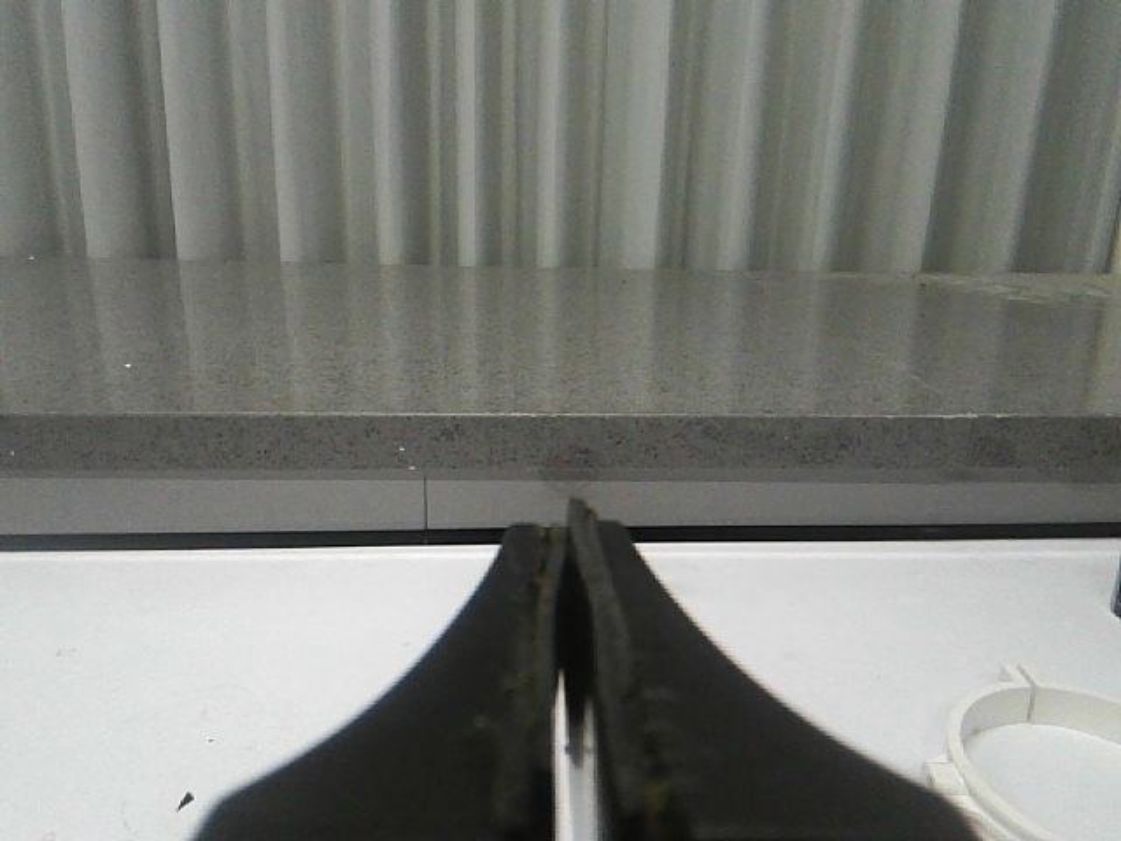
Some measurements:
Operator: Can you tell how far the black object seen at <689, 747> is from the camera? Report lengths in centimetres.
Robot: Around 6.7 cm
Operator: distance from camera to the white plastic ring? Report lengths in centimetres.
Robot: Around 42.3 cm
